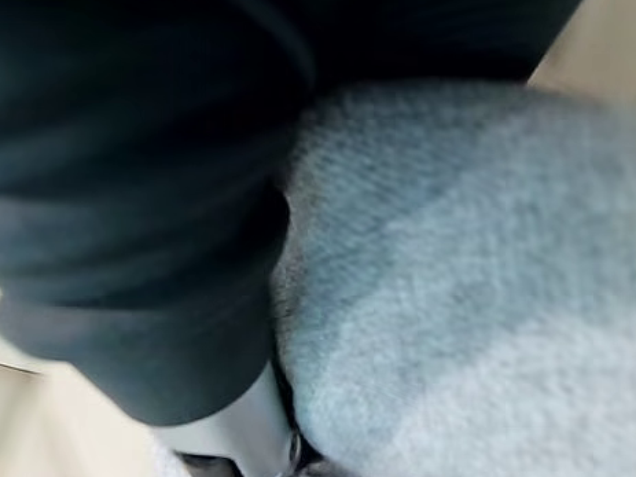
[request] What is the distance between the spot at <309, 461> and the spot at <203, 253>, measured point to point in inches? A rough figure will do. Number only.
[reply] 2
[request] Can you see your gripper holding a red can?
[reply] No, no red can is visible
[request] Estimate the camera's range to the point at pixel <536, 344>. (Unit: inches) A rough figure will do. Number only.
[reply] 2
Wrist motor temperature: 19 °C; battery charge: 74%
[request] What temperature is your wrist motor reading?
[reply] 19 °C
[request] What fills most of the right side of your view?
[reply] Something covered in grey-blue fabric
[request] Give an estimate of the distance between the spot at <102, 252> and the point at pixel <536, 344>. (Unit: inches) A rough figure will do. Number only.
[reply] 2
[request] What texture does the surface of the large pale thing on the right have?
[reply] A woven, fabric-like texture
